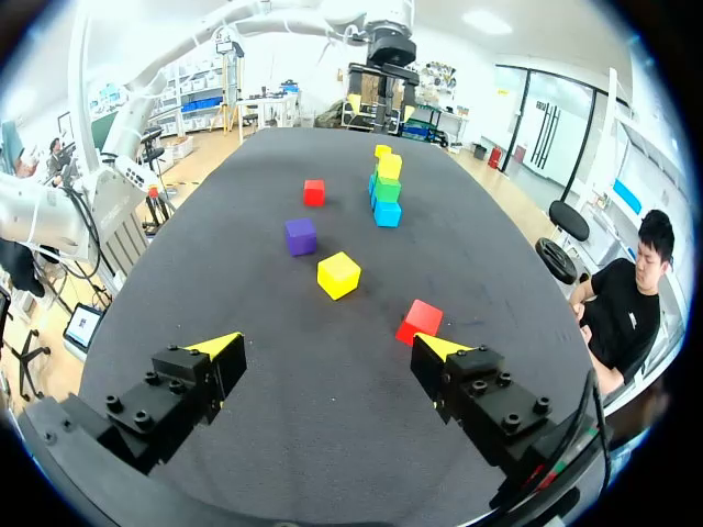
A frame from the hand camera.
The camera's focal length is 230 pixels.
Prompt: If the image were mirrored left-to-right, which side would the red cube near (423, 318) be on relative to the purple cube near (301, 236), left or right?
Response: left

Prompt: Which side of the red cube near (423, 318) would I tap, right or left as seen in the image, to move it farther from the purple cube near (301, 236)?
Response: left

